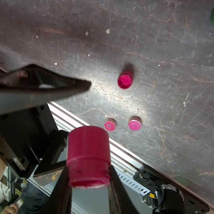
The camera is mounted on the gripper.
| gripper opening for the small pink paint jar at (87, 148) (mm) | 31 |
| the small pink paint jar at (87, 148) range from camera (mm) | 82 |
